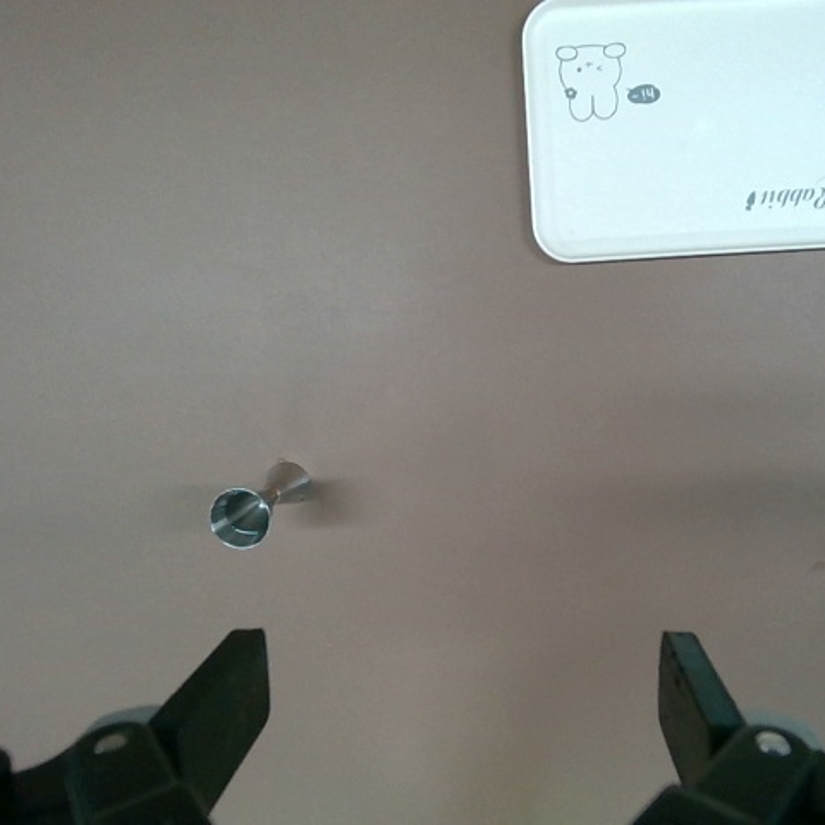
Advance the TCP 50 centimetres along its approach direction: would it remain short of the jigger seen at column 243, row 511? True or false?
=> false
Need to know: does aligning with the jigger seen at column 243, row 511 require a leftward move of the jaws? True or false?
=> true
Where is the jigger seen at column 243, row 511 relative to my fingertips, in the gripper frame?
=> left by 20.3 centimetres, down by 4.4 centimetres and forward by 37.0 centimetres
